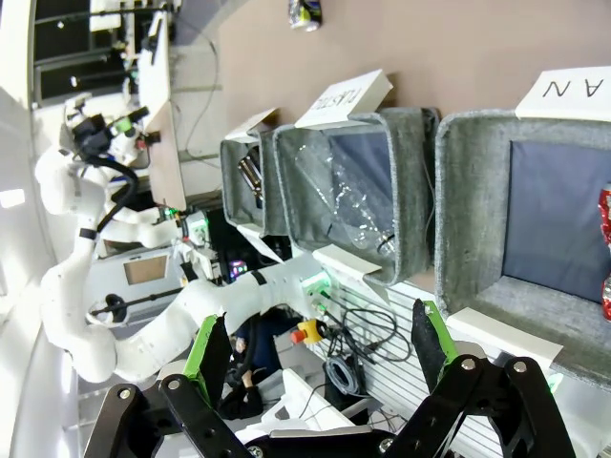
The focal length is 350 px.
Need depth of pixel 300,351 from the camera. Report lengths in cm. Depth: 267.6 centimeters.
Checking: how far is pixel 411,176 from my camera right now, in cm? 39.6 centimeters or so.
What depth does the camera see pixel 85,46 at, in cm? Around 422.0 centimeters.
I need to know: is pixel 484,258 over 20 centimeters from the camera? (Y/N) Y.
